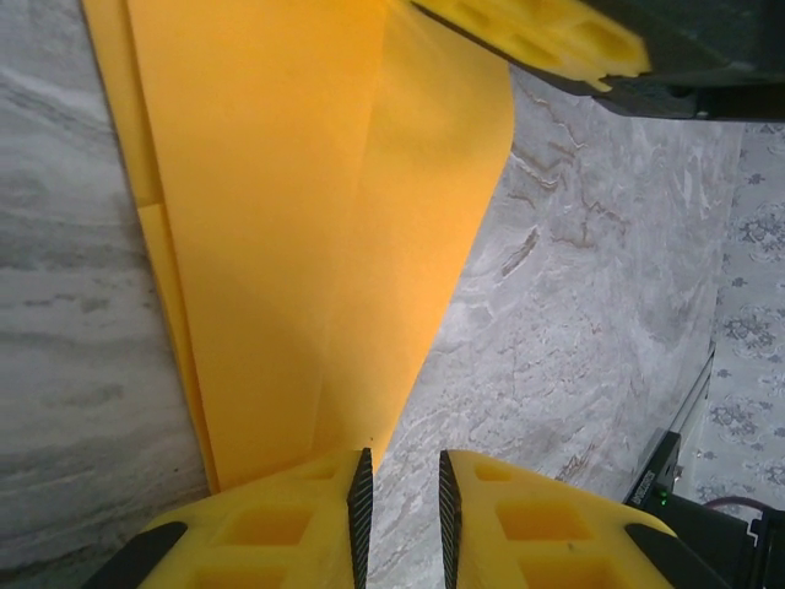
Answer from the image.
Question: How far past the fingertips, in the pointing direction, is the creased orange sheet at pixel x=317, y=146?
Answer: Around 0.016m to go.

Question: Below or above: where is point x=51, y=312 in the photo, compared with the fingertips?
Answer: In the photo, point x=51, y=312 is above the fingertips.

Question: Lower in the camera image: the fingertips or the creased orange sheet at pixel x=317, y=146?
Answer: In the camera image, the fingertips appear lower than the creased orange sheet at pixel x=317, y=146.

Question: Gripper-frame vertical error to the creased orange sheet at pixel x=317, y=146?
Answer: Move the gripper 0.059m up.

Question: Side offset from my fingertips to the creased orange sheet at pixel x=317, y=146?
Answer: Best guess: 0.015m left.

